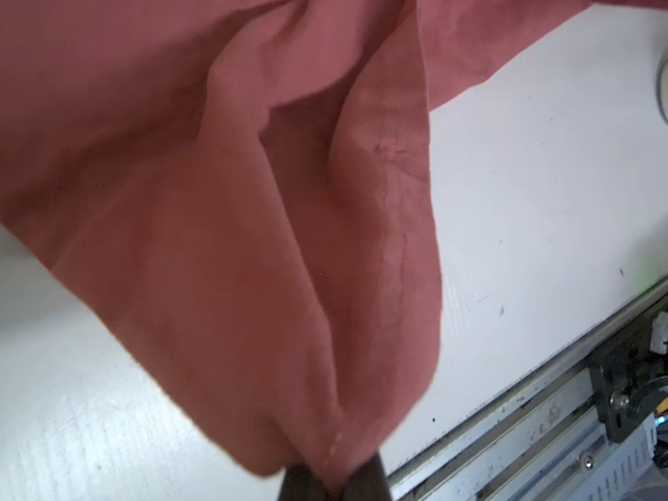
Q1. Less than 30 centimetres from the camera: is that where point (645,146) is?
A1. no

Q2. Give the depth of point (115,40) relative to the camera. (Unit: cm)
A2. 17.4 centimetres

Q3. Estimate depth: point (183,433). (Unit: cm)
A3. 20.7 centimetres

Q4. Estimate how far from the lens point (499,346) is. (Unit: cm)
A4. 29.9 centimetres

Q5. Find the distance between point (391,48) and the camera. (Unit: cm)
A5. 22.0 centimetres

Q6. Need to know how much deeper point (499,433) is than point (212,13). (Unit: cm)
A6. 11.2 centimetres

